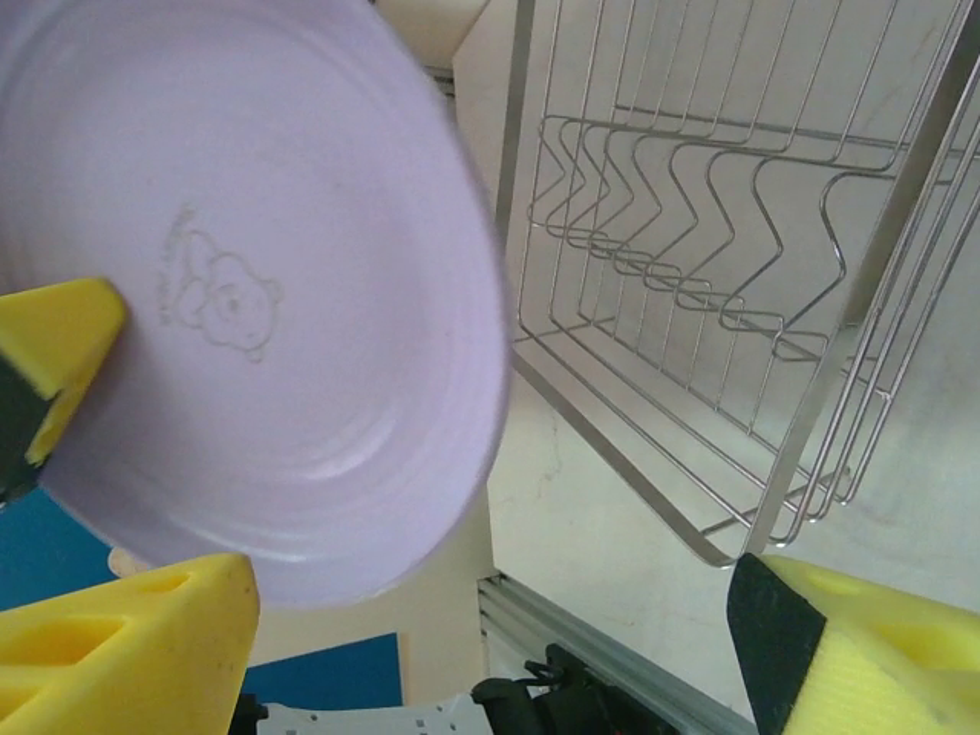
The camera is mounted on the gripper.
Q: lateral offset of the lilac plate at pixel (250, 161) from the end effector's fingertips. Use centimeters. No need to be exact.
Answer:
7 centimeters to the left
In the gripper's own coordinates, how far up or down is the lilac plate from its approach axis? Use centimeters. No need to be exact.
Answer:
5 centimeters up
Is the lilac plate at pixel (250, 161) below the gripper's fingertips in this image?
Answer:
no
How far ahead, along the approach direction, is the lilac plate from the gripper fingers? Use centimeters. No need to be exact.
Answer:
11 centimeters
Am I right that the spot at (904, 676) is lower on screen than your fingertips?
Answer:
yes
